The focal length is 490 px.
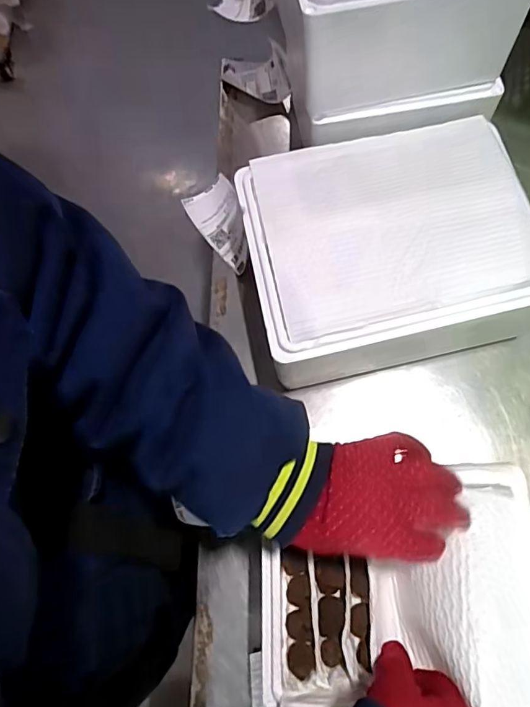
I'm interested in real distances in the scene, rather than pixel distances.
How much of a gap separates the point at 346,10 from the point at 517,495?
45.5 cm

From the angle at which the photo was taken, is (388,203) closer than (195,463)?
No

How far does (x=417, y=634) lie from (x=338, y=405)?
257mm

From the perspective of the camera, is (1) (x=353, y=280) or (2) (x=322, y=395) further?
(2) (x=322, y=395)

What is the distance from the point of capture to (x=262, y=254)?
500 millimetres

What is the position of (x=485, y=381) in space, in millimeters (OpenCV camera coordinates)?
(265, 33, 554)

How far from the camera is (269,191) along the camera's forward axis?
0.517m

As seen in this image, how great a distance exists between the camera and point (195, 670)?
492 millimetres

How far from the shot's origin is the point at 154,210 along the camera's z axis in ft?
5.317

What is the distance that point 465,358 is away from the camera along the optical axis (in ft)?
1.839

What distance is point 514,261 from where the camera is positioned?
451mm

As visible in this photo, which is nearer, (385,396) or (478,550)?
(478,550)

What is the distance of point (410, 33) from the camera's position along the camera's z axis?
0.466 meters

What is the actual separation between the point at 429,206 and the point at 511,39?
19.6 cm

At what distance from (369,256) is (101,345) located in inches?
10.91

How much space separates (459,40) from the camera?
18.77 inches

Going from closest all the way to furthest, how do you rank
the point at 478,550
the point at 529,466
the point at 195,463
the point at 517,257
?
1. the point at 195,463
2. the point at 478,550
3. the point at 517,257
4. the point at 529,466

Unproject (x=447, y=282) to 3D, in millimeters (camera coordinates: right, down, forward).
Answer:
(180, -68, 455)

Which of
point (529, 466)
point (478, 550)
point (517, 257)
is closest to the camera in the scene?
point (478, 550)

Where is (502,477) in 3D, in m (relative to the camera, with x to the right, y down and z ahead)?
(0.207, 0.107, 0.401)

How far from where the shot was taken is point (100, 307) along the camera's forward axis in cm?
29.9

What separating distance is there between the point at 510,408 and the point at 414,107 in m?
0.366

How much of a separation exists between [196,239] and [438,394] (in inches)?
46.99
